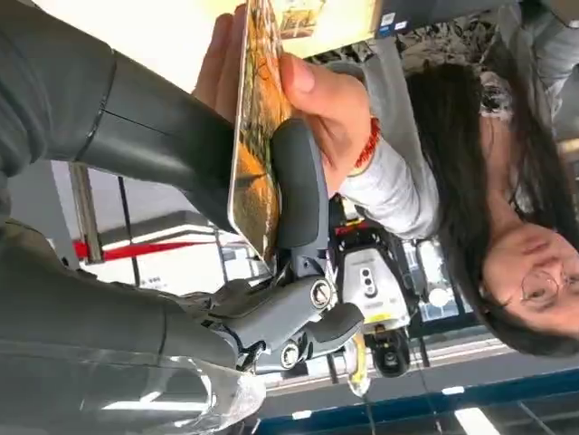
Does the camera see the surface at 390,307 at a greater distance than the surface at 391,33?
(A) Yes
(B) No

(A)

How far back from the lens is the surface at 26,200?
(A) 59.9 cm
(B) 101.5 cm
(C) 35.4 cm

(B)

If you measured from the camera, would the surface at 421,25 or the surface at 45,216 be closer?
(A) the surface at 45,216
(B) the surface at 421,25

(B)

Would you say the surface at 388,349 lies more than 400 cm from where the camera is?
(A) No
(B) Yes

(A)

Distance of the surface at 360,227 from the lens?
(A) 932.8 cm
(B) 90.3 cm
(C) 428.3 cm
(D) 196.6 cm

(D)

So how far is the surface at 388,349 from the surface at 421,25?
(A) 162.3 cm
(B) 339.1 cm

(A)

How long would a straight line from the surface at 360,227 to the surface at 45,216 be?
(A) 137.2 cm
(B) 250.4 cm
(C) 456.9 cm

(A)

